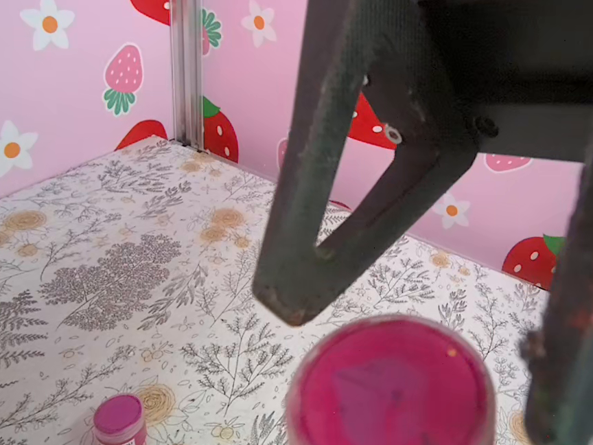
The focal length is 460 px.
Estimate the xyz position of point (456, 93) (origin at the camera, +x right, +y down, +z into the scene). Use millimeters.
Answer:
(42, -32, 116)

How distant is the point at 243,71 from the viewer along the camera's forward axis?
75.9cm

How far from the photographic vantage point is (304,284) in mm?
102

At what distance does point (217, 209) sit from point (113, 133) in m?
0.204

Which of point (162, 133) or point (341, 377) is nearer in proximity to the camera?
point (341, 377)

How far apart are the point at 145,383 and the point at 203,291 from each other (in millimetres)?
116

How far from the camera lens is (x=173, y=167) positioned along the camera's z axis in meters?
0.752

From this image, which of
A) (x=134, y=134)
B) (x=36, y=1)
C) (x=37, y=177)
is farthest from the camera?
(x=134, y=134)

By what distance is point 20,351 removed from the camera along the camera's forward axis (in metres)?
0.477

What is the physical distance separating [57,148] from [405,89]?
67.2cm

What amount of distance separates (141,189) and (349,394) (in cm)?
66.3

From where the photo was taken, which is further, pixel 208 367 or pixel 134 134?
pixel 134 134

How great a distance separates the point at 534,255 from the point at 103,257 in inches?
21.80

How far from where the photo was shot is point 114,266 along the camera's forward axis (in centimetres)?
57.1

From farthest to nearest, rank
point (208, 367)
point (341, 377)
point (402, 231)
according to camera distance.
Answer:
point (208, 367), point (402, 231), point (341, 377)

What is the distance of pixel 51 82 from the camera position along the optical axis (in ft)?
2.144

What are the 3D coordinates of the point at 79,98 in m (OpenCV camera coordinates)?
(-0.268, -0.153, 0.691)

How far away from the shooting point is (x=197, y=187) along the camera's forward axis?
712mm

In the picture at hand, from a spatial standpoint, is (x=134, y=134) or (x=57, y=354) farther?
(x=134, y=134)

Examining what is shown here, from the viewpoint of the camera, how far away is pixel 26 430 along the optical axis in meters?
0.418

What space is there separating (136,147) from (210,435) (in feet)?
1.611

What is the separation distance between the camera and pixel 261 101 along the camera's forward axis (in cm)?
76.7

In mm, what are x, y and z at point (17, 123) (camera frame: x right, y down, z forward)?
(-311, -110, 641)
